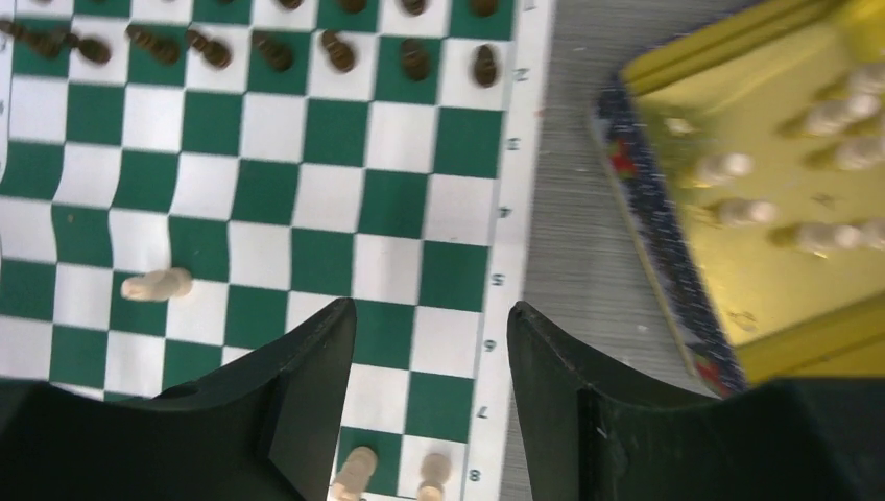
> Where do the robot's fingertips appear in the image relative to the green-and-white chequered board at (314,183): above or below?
Below.
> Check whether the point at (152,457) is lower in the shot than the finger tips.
Yep.
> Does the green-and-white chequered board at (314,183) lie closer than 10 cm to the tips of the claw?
Nope.
